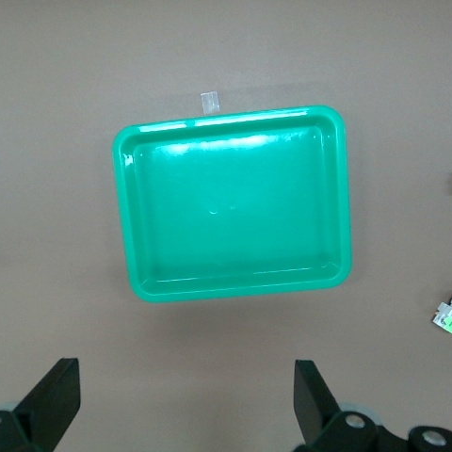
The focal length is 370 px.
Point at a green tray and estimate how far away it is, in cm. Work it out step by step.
Pixel: (232, 202)
Edges: (119, 215), (348, 194)
Apparent size = √((348 - 119)² + (215 - 194)²) = 230 px
True size ≈ 33.4 cm
Depth = focal length · true size / apparent size = 370 · 33.4 / 230 = 53.7 cm
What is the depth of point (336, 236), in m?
0.544
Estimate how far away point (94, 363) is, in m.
0.620
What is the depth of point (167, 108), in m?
0.543
